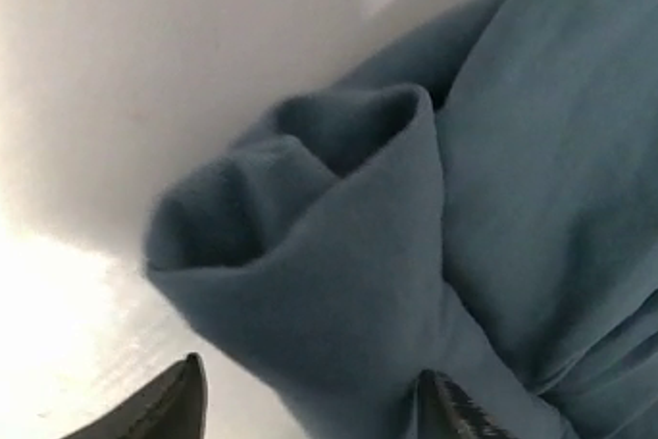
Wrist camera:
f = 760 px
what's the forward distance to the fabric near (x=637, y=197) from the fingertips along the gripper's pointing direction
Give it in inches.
I'd say 2.1 in.
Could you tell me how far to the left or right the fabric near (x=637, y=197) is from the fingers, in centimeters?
Looks like 7.8 cm to the right.
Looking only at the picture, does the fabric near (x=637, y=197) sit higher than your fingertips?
Yes.
